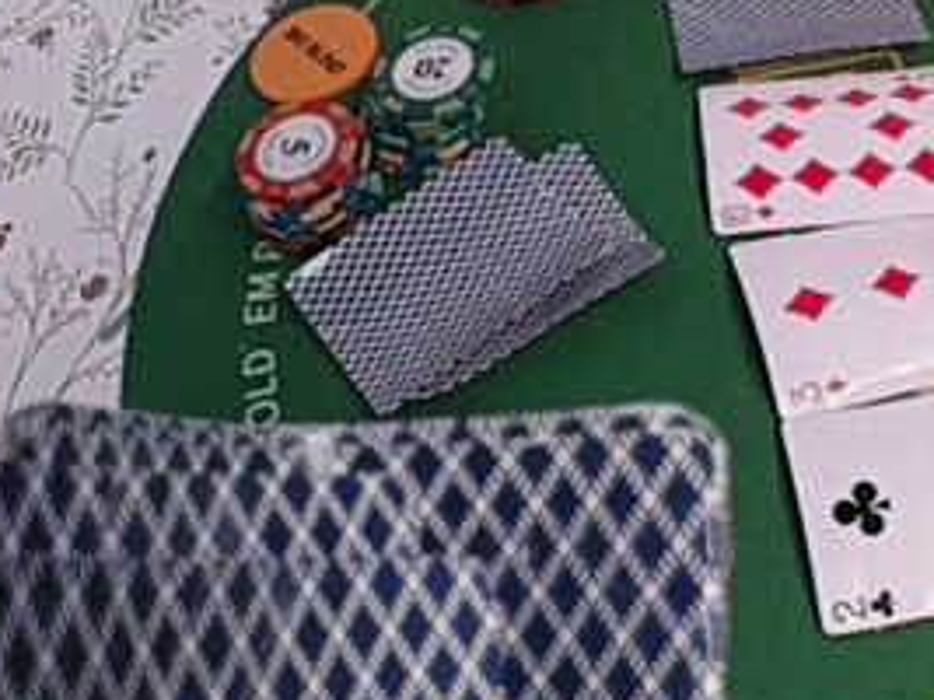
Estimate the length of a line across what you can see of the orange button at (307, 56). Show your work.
Actual size ≈ 5.0 cm
Endpoints: (248, 68), (379, 42)
Apparent size = √((379 - 248)² + (68 - 42)²) = 134 px
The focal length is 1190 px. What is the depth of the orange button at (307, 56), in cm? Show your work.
Depth = focal length × actual size / apparent size = 1190 × 5.0 / 134 = 44.4 cm
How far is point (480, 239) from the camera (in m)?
0.358
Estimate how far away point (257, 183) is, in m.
0.364
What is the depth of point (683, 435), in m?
0.079
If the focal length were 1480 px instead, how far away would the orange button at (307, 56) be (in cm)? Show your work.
Depth = focal length × actual size / apparent size = 1480 × 5.0 / 134 = 55.2 cm
